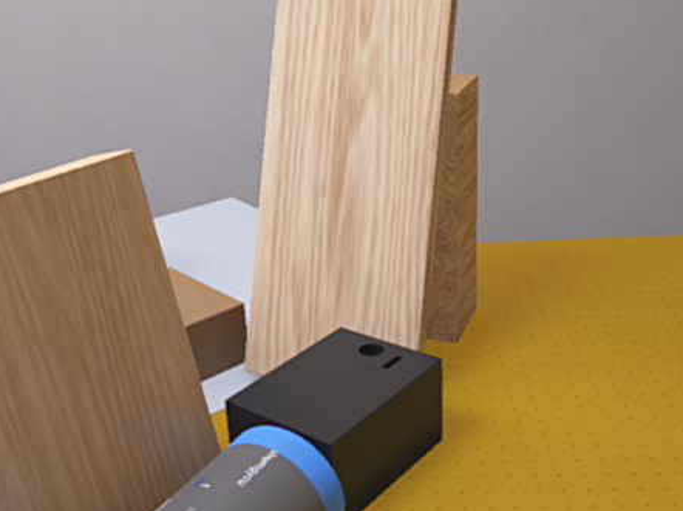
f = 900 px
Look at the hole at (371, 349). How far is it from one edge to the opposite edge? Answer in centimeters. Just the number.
1.5
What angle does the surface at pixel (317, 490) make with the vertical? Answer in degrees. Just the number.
31
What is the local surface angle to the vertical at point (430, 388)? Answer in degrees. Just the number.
0
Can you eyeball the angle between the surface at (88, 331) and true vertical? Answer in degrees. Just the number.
14
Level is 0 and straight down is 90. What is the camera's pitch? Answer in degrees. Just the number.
23
